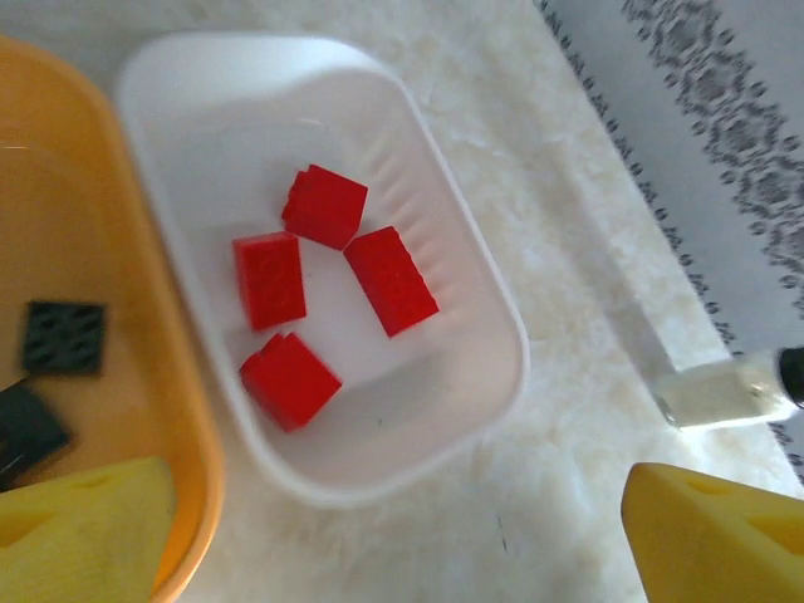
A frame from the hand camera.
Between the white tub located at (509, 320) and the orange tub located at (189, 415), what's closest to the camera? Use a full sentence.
Checking the white tub located at (509, 320) against the orange tub located at (189, 415), the one with less depth is the orange tub.
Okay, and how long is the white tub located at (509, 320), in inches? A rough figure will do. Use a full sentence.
The real-world length of the white tub located at (509, 320) comes to approximately 10 inches.
